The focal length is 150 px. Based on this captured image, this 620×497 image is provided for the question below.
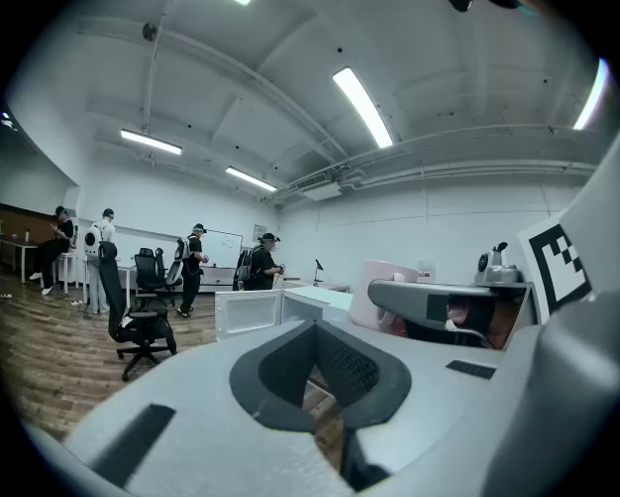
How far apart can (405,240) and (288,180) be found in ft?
10.766

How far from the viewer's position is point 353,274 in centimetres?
315.2

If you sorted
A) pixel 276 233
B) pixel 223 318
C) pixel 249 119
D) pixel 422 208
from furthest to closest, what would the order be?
pixel 276 233 > pixel 422 208 > pixel 249 119 > pixel 223 318

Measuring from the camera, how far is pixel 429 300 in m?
0.097

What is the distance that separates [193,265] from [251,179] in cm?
207.3

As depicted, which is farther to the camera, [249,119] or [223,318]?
[249,119]

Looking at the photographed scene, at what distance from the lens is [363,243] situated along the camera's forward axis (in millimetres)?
3100

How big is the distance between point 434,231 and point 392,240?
79.0cm

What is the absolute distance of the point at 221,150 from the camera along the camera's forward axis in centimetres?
255.6

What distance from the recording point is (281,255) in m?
4.858

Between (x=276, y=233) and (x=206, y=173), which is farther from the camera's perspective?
(x=276, y=233)

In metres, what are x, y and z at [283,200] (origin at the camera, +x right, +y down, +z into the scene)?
(-0.922, -1.667, 5.078)

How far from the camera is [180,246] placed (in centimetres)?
211.5

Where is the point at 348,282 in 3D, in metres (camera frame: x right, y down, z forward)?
(0.837, 0.744, 3.196)

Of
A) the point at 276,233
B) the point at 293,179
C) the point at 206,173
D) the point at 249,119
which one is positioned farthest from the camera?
the point at 276,233

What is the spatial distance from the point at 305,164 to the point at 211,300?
4049mm

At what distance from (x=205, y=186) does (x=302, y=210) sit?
2889 millimetres

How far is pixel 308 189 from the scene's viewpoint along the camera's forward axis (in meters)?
3.476

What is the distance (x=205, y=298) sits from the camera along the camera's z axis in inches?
129.26

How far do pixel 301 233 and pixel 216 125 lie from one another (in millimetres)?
3364

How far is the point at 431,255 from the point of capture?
2183 millimetres

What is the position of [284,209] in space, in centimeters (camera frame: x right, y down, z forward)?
(-89.9, -137.5, 519.7)

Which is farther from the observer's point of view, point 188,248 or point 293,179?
point 293,179
